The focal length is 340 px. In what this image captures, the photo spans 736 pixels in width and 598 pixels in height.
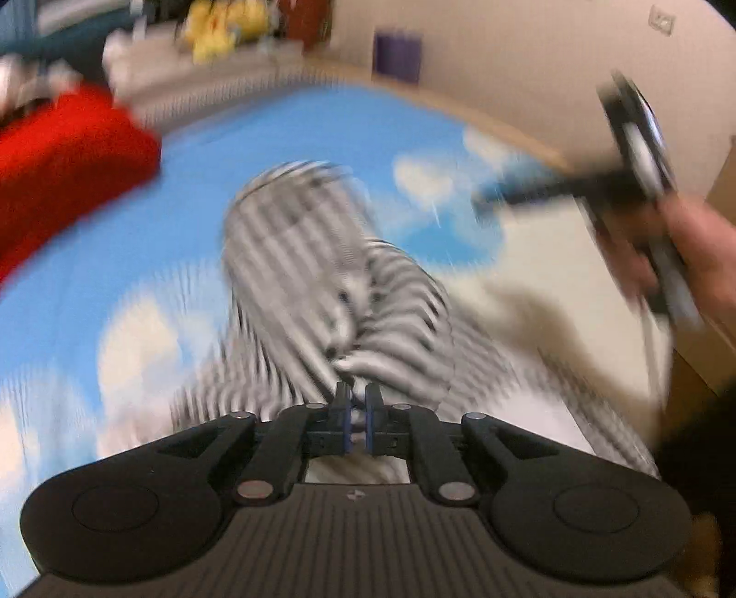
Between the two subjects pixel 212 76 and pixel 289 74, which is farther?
pixel 289 74

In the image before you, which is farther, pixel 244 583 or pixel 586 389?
pixel 586 389

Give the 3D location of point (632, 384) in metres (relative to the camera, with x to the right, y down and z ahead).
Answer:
(0.387, 0.111, 0.358)

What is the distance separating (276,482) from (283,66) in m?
1.428

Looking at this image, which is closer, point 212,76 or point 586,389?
point 586,389

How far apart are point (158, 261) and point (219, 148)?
15.03 inches

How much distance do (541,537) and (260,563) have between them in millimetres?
46

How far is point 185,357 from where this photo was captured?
35.5cm

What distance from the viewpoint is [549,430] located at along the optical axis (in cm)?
32.0

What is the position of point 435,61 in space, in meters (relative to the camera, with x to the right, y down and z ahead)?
(0.315, -1.011, 1.115)

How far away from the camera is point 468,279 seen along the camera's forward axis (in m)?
0.461

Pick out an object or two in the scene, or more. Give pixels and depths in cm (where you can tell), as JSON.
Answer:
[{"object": "striped garment", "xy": [318, 275]}, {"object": "bed", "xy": [321, 134], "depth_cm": 74.8}]

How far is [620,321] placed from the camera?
43.1 centimetres

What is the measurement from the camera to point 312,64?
1.146 m

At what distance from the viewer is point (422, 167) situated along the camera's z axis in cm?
66.6

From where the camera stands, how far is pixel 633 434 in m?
0.306

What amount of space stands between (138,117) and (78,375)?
0.895 m

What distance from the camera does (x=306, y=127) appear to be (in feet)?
2.520
